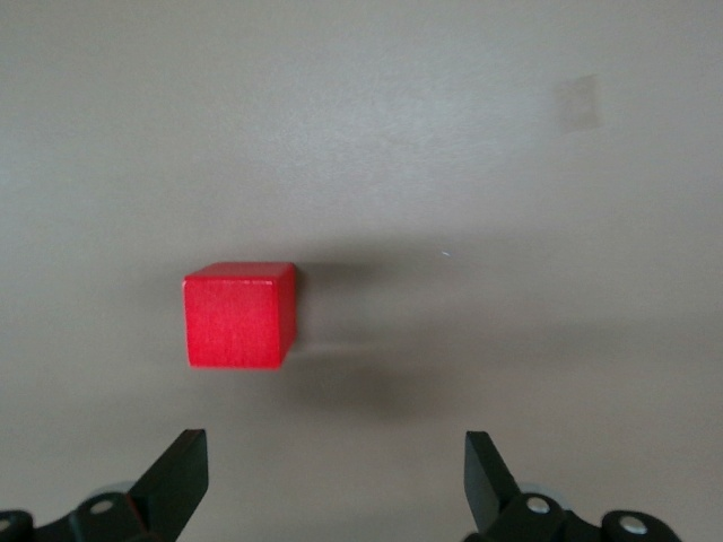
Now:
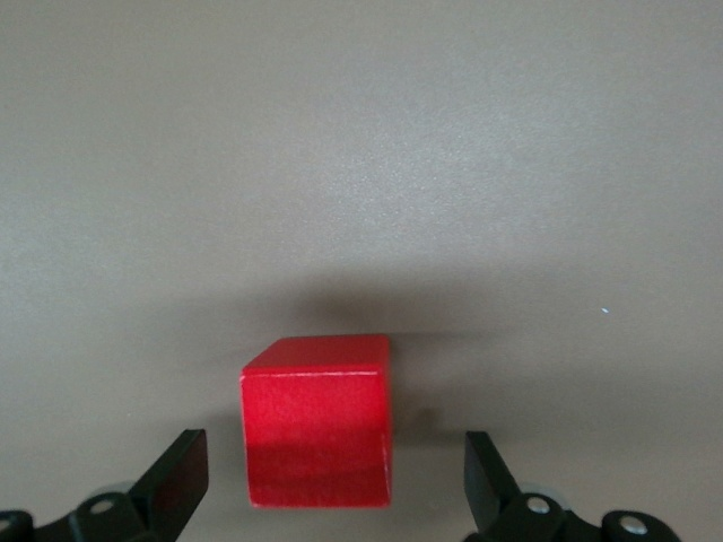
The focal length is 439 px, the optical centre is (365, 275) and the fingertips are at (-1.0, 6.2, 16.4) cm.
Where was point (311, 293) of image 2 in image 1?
[240, 230]
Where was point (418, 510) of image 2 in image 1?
[313, 389]
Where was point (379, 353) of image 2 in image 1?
[280, 272]
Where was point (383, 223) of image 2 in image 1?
[293, 182]
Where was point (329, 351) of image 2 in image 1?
[247, 269]
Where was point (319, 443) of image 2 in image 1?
[234, 326]
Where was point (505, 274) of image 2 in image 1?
[378, 224]
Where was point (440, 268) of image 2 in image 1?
[333, 216]
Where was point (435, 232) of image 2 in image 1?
[330, 191]
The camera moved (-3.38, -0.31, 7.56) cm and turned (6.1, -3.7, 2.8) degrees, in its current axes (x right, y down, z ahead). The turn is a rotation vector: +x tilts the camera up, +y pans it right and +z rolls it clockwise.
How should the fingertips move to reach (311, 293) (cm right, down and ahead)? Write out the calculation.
Same point in image 1: (240, 230)
Lens distortion: small
Without the rotation = (240, 230) rotated by (-6.1, 3.7, -2.8) degrees = (270, 283)
Shift in x = 270 - 311 = -41 px
Pixels from centre = 270 - 365 = -95 px
Depth = (focal length * move right - pixels from centre * move ahead) / shift = (439 * (-3.38) - (-95) * 7.56) / (-41) = (-1483.82 - (-718.2)) / (-41) = -765.62 / (-41) = 18.7 cm
Right of the camera = (x - centre x) * depth / focal length = (311 - 365) * 18.7 / 439 = -2.3 cm
Down from the camera = (y - centre y) * depth / focal length = (293 - 275) * 18.7 / 439 = 0.8 cm
From the fingertips = (right, down, depth) - fingertips = (-2.3, 0.8, 18.7) - (-1.0, 6.2, 16.4) = (-1.3, -5.4, 2.3) cm
Between the fingers? no
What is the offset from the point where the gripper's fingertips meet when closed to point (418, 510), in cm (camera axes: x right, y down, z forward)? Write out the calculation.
Same point in image 1: (313, 389)
Lens distortion: small
Without the rotation = (313, 389) rotated by (-6.1, 3.7, -2.8) degrees = (347, 442)
Shift in x = 347 - 418 = -71 px
Pixels from centre = 347 - 365 = -18 px
Depth = (focal length * move right - pixels from centre * move ahead) / shift = (439 * (-3.38) - (-18) * 7.56) / (-71) = (-1483.82 - (-136.08)) / (-71) = -1347.74 / (-71) = 19.0 cm
Right of the camera = (x - centre x) * depth / focal length = (418 - 365) * 19.0 / 439 = 2.3 cm
Down from the camera = (y - centre y) * depth / focal length = (510 - 275) * 19.0 / 439 = 10.2 cm
From the fingertips = (right, down, depth) - fingertips = (2.3, 10.2, 19.0) - (-1.0, 6.2, 16.4) = (3.3, 4.0, 2.6) cm
Between the fingers? no
